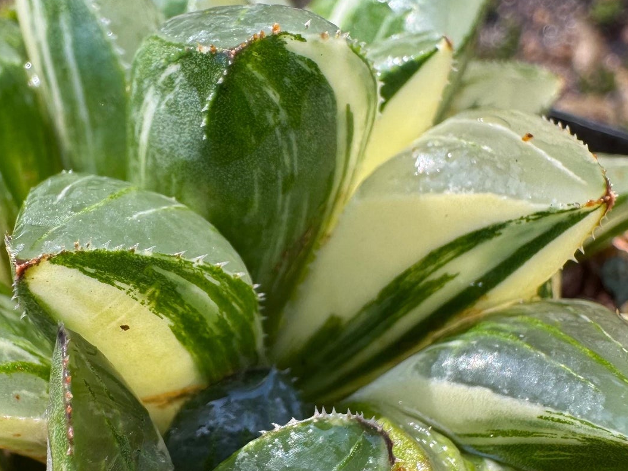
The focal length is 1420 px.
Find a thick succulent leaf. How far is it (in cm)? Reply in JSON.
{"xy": [442, 242], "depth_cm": 12.9}
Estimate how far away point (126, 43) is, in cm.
13.9
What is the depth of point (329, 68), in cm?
12.3
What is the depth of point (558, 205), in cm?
12.3
